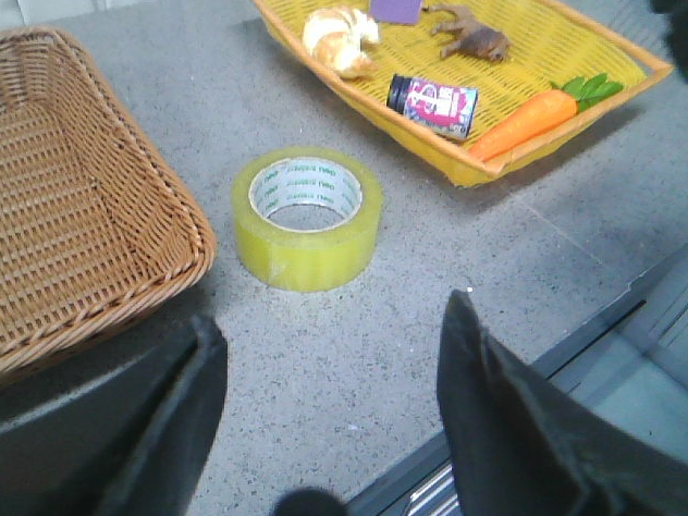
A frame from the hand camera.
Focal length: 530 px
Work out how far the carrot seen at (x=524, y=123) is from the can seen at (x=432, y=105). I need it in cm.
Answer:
8.3 centimetres
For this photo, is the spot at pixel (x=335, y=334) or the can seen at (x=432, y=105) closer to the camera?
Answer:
the spot at pixel (x=335, y=334)
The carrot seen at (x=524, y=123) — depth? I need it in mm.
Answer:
471 millimetres
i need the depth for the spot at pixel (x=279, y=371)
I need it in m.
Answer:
0.344 metres
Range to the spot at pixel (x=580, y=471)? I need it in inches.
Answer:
2.6 inches
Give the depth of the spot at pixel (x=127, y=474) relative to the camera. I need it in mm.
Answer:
74 millimetres
